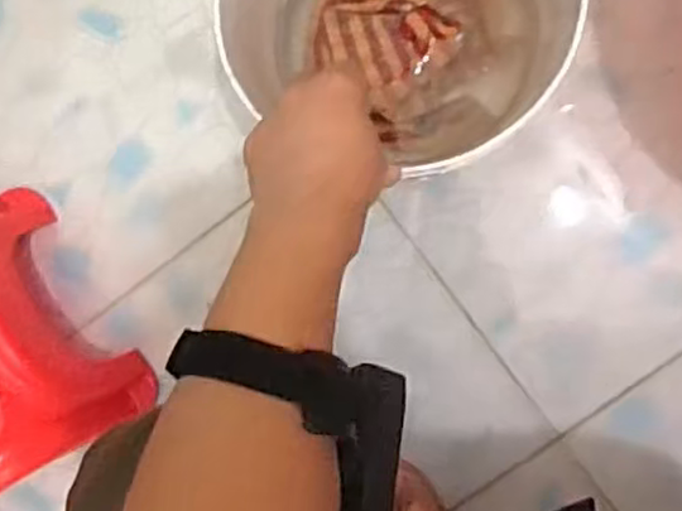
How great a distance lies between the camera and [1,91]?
722 mm

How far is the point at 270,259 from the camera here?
1.219 ft

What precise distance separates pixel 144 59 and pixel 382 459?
451 millimetres

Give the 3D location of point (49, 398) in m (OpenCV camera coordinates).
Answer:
(-0.214, 0.104, 0.606)

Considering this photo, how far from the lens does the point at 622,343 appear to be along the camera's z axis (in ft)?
2.193

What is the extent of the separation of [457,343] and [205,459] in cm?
39.5

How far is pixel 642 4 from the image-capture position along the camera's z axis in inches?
25.96

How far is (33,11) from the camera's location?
0.711m

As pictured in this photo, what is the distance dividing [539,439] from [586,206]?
18.7 cm

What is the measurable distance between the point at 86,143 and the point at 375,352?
30.5 cm

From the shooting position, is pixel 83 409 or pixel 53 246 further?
pixel 53 246

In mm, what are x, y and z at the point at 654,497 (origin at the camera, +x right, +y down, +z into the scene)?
(238, 184, 667)

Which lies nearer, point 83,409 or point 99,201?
point 83,409

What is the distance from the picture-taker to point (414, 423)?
2.281ft

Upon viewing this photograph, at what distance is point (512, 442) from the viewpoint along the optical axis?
68.4 centimetres

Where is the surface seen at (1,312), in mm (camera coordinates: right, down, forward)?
(-240, 40, 581)

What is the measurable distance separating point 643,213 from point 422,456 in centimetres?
25.9

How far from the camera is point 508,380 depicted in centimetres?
68.5

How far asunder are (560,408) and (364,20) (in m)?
0.337

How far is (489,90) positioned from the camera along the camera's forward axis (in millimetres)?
636
